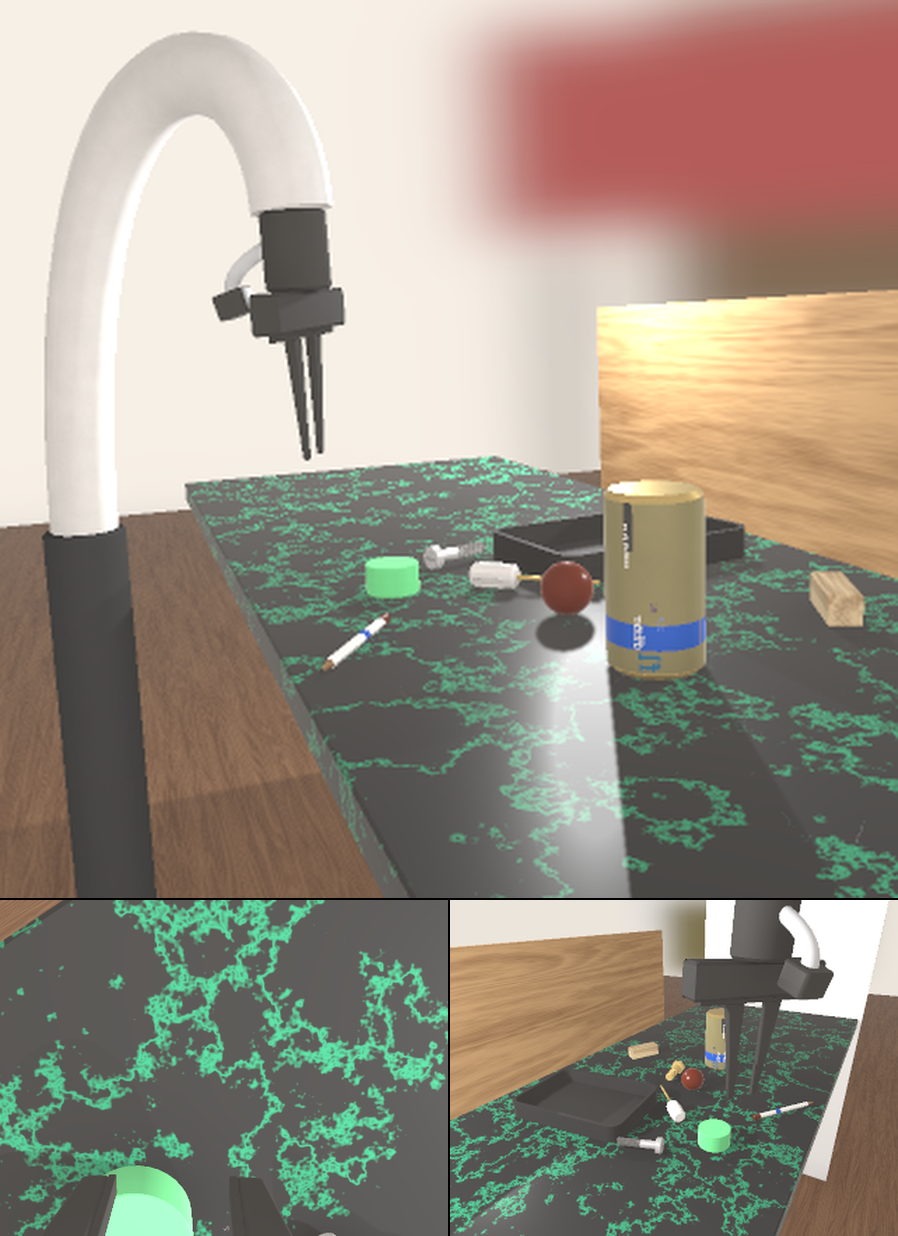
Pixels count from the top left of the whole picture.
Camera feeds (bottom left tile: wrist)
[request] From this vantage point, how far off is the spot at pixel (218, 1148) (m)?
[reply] 0.268
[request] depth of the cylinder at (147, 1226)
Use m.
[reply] 0.245
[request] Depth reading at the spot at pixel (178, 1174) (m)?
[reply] 0.269
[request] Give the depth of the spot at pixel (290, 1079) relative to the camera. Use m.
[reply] 0.262
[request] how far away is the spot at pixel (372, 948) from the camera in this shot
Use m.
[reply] 0.250
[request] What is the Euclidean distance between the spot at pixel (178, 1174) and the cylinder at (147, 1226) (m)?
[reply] 0.031
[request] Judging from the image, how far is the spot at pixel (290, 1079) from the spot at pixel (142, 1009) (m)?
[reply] 0.067
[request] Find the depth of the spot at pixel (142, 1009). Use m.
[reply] 0.249
